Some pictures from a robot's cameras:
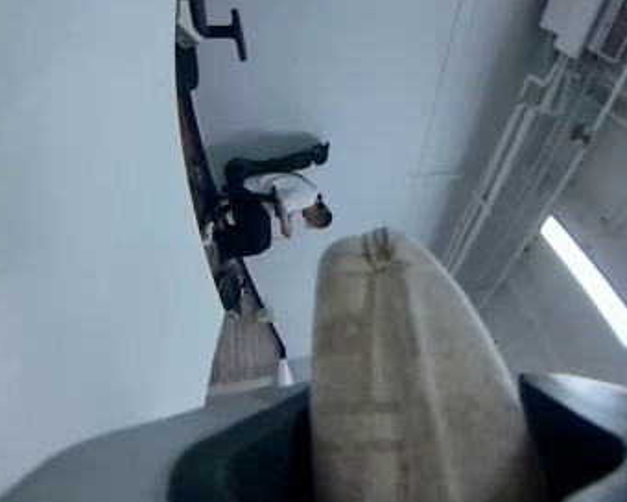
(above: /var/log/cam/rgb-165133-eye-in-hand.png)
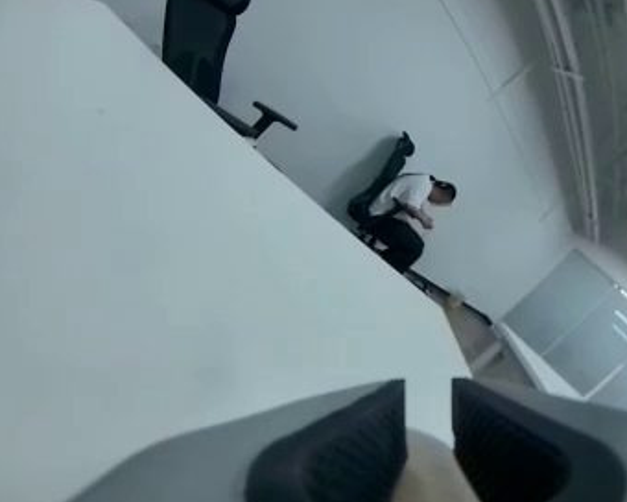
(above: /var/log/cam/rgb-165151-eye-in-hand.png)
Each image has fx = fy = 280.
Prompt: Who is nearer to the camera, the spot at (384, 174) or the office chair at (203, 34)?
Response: The office chair at (203, 34).

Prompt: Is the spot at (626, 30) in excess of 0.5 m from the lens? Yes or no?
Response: Yes.

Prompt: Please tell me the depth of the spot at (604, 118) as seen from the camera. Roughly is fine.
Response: About 1.9 m.

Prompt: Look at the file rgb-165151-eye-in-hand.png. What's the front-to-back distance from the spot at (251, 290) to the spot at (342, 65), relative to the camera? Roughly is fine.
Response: About 1.6 m.

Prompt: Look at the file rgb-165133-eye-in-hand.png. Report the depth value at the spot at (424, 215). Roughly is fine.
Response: About 3.1 m.

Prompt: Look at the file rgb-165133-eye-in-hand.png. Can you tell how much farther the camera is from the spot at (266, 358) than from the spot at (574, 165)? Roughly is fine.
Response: About 2.5 m.

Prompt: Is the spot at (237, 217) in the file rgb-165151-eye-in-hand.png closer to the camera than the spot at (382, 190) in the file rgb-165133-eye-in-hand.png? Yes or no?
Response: Yes.

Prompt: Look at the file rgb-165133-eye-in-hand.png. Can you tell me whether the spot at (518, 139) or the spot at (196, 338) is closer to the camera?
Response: The spot at (196, 338).

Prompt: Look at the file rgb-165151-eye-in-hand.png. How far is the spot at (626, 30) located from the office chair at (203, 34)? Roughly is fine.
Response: About 3.3 m.

